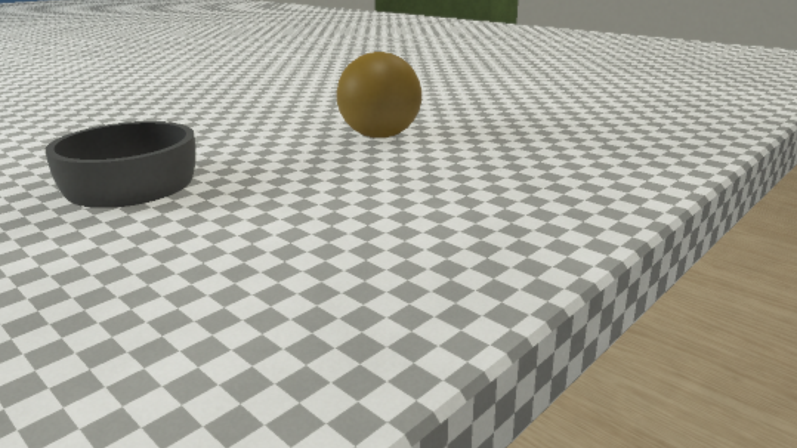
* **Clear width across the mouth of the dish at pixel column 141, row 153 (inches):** 2 inches
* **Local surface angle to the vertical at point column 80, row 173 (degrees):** 2 degrees
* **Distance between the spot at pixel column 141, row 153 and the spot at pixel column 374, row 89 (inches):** 4 inches
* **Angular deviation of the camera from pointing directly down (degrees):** 65 degrees
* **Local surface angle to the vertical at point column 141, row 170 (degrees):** 3 degrees
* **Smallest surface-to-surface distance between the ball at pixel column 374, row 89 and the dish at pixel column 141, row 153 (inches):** 3 inches
